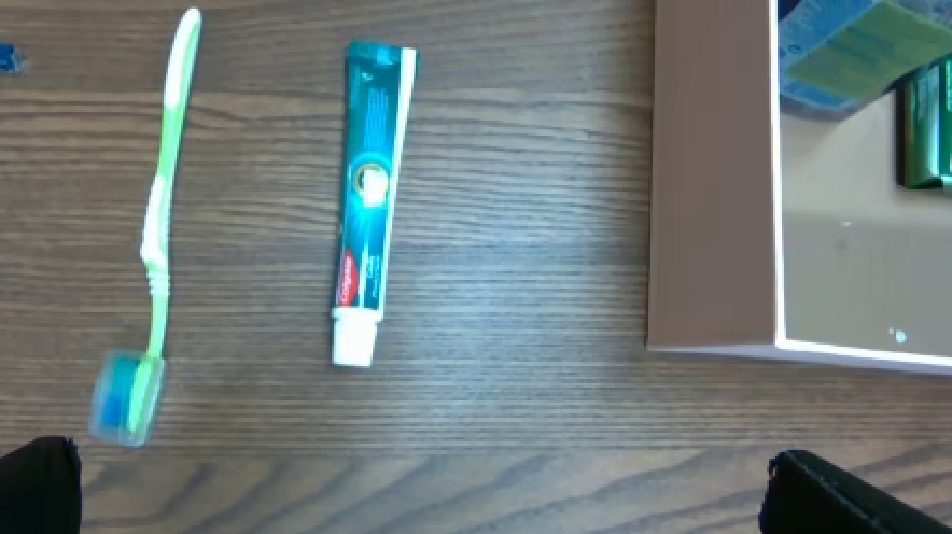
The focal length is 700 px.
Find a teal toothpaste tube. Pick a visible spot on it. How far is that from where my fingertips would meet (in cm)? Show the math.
Where the fingertips would meet: at (419, 473), depth ≈ 9.5 cm
Teal toothpaste tube: at (378, 61), depth ≈ 31.7 cm
Forward = object depth - fingertip depth = 31.7 - 9.5 = 22.2 cm
Right of the fingertips ≈ -2.1 cm
Down from the fingertips ≈ -10.8 cm
Straight-line distance = sqrt(forward^2 + right^2 + down^2) = sqrt(22.2^2 + (-2.1)^2 + (-10.8)^2) = 24.8 cm
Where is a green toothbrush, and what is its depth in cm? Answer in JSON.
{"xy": [130, 384], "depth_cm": 27.6}
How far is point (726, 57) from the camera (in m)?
0.259
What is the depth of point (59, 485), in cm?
9.0
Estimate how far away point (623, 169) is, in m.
0.324
